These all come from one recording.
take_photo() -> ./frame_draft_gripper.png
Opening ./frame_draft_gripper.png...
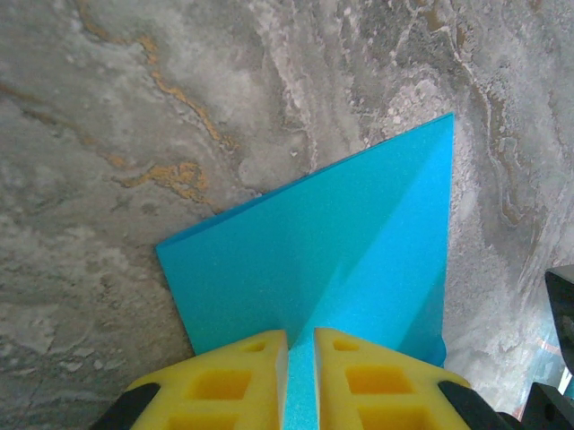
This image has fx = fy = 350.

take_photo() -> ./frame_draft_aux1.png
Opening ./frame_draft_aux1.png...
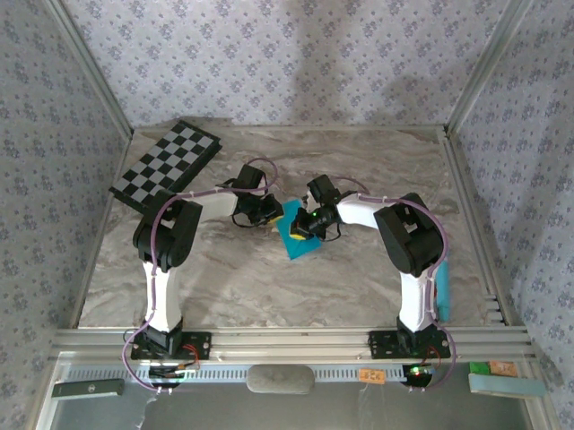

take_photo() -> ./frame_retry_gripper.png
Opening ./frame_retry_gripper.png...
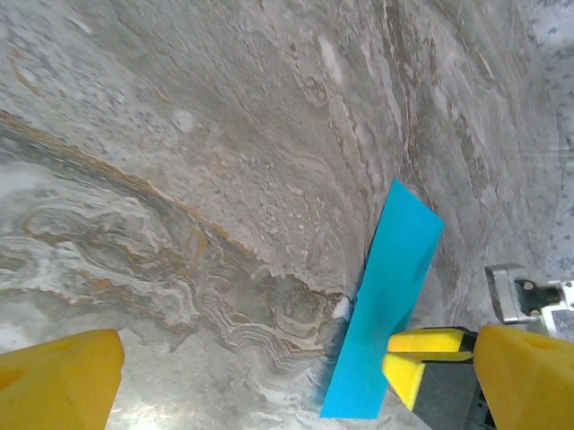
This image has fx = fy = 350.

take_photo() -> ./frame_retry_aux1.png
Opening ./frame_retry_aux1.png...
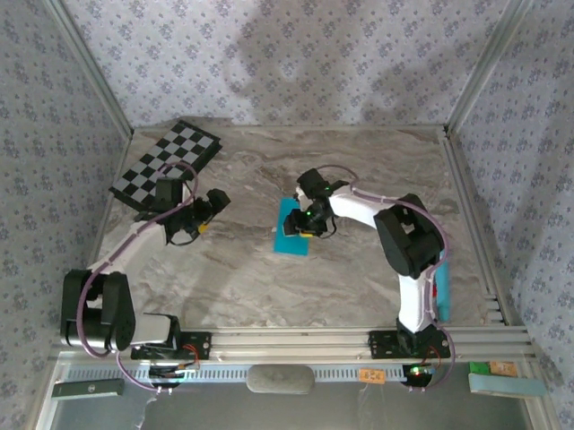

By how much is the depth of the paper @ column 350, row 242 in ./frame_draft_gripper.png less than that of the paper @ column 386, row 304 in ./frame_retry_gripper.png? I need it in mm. 210
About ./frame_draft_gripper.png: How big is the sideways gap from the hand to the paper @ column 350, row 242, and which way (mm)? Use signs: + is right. 15
